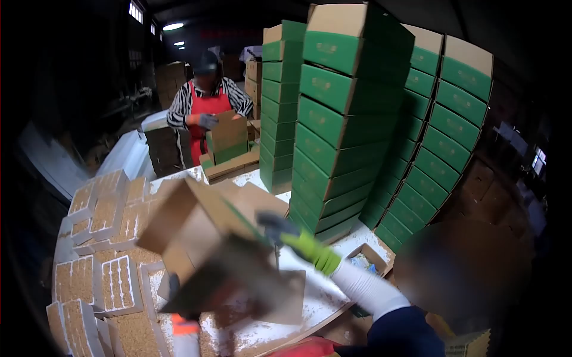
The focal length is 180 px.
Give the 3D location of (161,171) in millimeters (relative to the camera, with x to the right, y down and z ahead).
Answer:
(-1650, -104, 2116)

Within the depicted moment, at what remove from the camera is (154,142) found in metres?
1.84

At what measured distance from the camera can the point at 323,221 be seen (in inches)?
23.83

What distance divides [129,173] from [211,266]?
102.50 inches

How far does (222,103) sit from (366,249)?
1.18 metres

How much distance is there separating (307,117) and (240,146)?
2.423ft

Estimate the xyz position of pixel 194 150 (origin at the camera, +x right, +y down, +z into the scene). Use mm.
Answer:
(-641, -207, 1222)

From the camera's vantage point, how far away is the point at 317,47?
354mm

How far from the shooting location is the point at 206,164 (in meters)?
1.20

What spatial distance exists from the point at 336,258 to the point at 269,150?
664 mm

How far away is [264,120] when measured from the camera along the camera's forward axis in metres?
0.88

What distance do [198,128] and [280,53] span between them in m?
0.82

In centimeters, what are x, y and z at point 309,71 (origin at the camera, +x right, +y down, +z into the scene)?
(7.3, -28.7, 42.4)

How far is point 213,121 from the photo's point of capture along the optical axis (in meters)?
1.04

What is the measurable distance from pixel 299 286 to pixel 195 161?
1.11 metres

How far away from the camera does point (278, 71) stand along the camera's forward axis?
631mm

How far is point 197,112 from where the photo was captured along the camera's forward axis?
1.05m

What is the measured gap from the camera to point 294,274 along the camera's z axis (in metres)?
0.65
